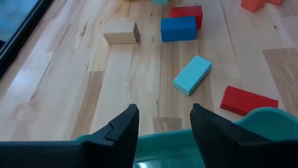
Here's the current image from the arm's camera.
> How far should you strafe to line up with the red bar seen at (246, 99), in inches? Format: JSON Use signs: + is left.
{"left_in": -4.4}
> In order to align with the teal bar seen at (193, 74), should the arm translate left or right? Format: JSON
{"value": "right"}
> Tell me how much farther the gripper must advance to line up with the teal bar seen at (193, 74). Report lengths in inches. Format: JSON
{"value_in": 4.6}
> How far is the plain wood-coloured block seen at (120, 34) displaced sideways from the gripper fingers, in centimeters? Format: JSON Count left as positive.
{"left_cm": 6.5}
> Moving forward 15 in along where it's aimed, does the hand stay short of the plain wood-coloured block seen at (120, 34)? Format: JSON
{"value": false}
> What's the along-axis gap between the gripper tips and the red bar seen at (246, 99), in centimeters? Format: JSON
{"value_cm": 7.6}
